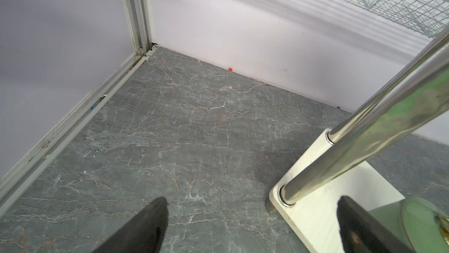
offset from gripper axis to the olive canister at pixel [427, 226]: 19.1 centimeters to the right and 10.0 centimeters down.
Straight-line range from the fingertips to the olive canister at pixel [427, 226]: 22.1 centimeters.
